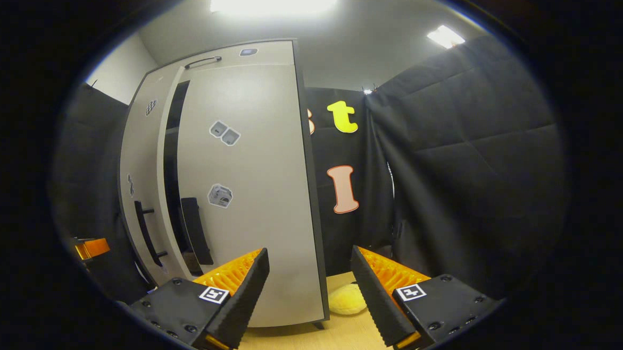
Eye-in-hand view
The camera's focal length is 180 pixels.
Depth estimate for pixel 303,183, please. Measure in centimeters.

about 29.5 cm

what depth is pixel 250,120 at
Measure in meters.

about 0.277 m

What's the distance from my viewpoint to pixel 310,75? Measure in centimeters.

about 102.0 cm

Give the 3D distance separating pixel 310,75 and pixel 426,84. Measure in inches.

about 30.5 in

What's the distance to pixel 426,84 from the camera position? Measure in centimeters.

about 61.5 cm

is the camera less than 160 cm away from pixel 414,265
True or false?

true

